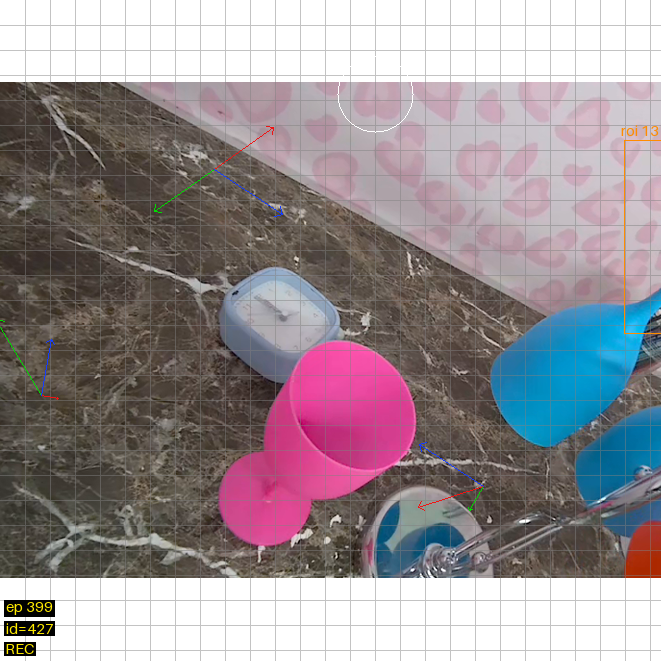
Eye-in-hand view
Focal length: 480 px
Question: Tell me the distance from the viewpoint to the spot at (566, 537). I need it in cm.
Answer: Depth: 51.5 cm.

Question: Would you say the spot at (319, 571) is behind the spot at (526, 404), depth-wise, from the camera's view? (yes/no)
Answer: Yes.

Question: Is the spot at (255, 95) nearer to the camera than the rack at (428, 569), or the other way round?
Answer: The rack at (428, 569) is the nearer one.

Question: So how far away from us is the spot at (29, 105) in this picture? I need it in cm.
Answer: 53.5 cm or so.

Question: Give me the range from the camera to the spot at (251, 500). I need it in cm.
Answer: 40.7 cm.

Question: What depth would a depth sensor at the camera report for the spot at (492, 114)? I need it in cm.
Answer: It's about 57.3 cm away.

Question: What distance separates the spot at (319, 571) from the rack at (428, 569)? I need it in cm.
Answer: My estimate is 9.4 cm.

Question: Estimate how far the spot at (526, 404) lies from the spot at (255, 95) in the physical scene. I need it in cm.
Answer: Approximately 46.3 cm.

